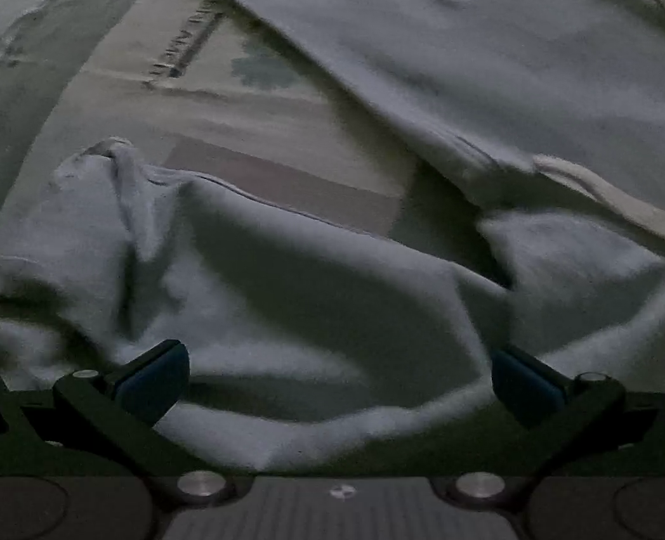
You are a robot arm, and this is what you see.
the point at (644,311) observed depth: 17.7 centimeters
real distance the point at (386,111) to the point at (259,362): 14.8 centimeters
the point at (467,2) camera depth: 26.6 centimeters
range to the point at (589,274): 18.8 centimeters
